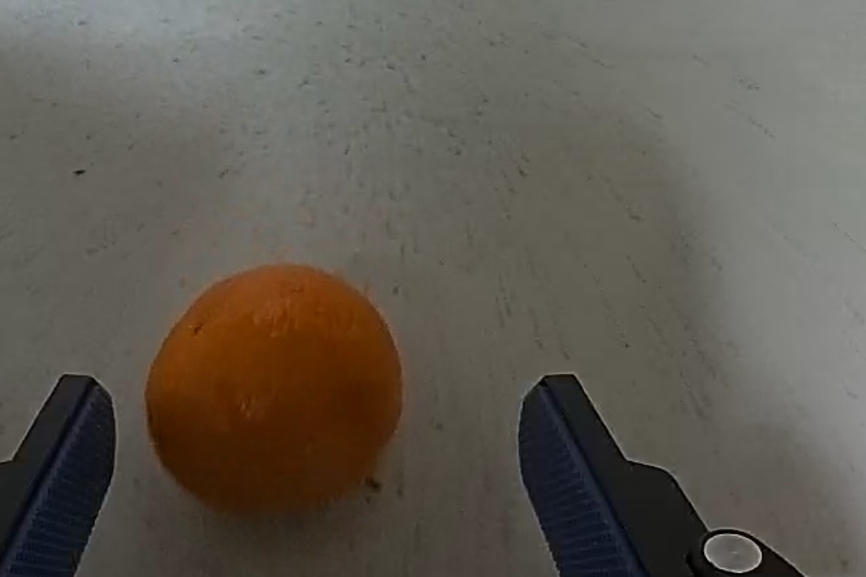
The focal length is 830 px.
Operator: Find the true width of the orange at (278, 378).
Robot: 0.038 m.
